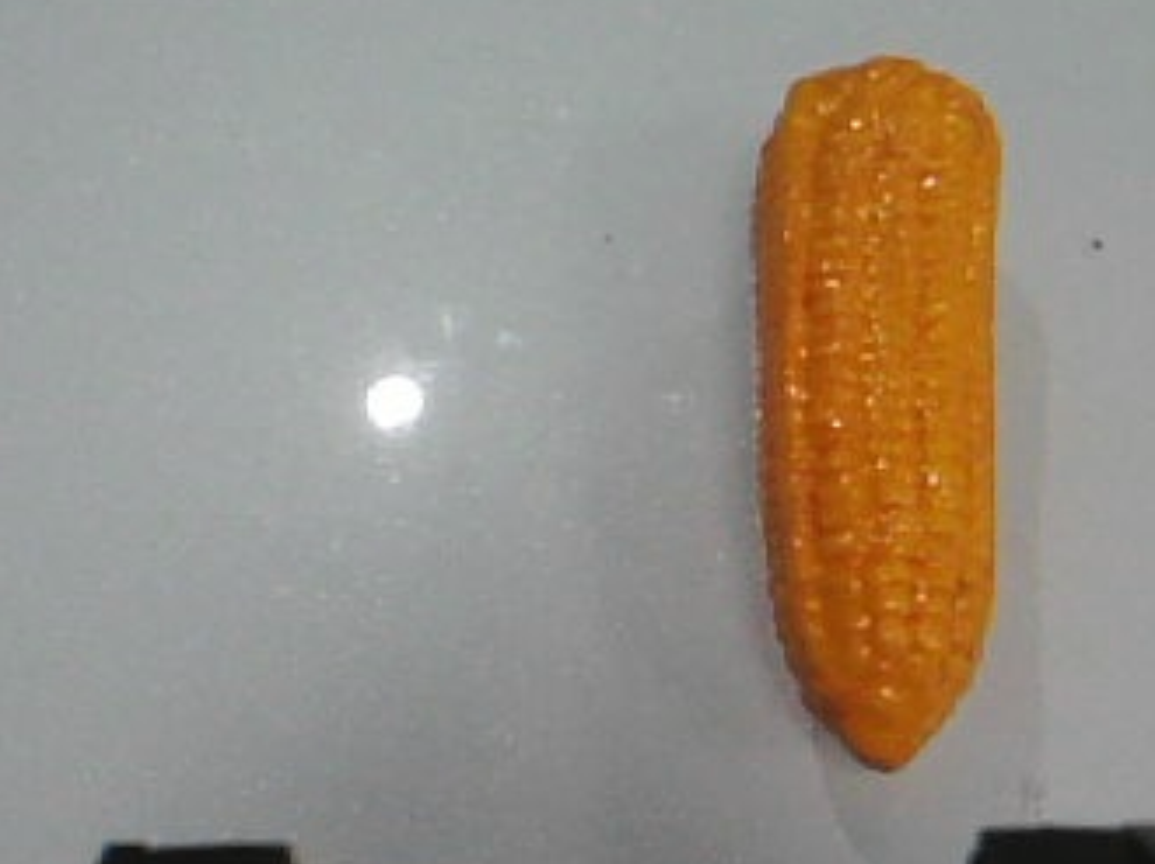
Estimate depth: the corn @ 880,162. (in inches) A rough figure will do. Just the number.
12
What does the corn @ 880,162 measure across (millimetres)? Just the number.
39
